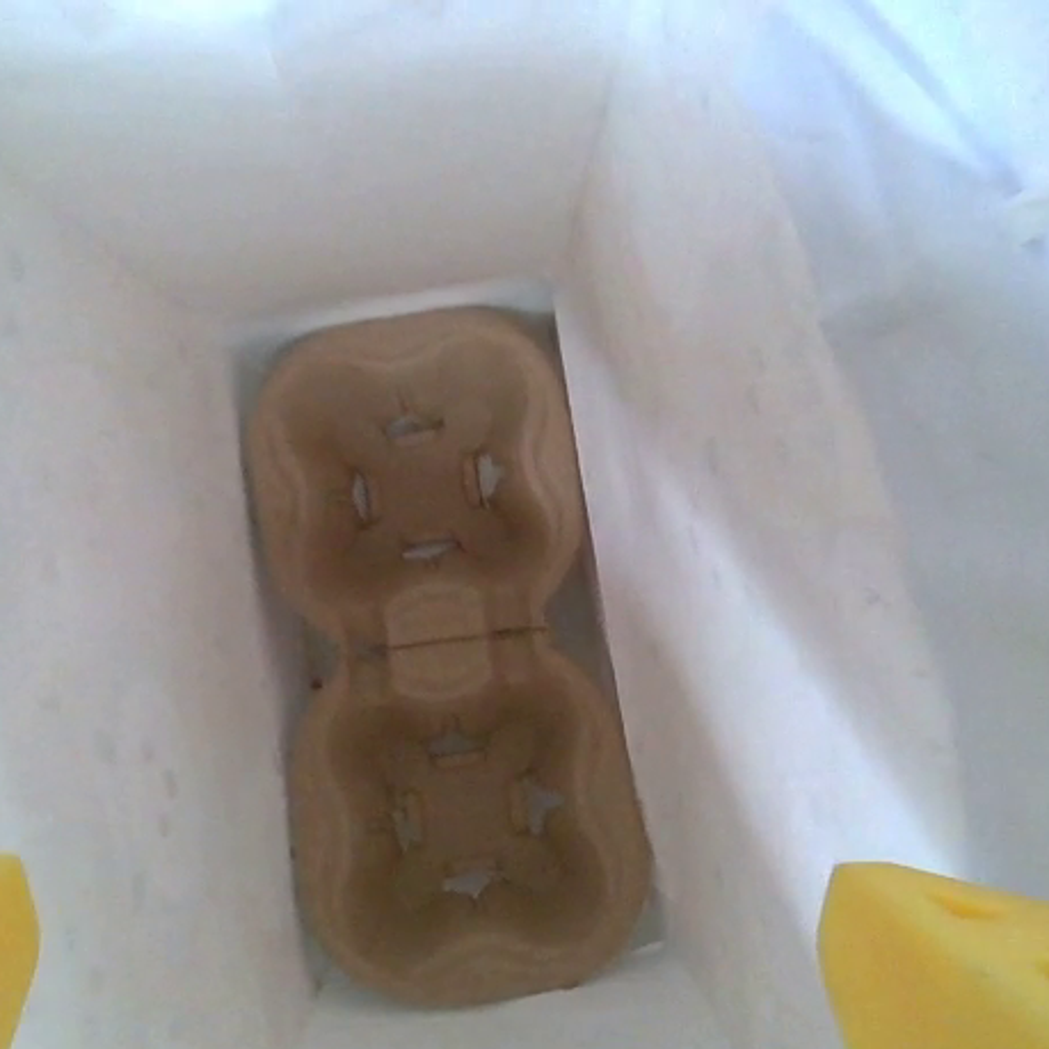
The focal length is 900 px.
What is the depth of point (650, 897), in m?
0.268
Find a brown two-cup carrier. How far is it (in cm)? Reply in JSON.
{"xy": [433, 732], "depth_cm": 30.2}
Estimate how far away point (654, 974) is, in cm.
25.9
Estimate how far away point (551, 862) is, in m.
0.292
